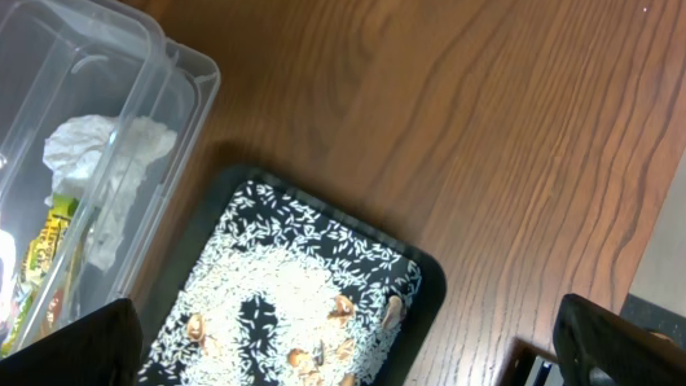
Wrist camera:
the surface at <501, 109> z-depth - 34.9 cm
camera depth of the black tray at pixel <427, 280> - 33.3 cm
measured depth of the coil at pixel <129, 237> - coil not found
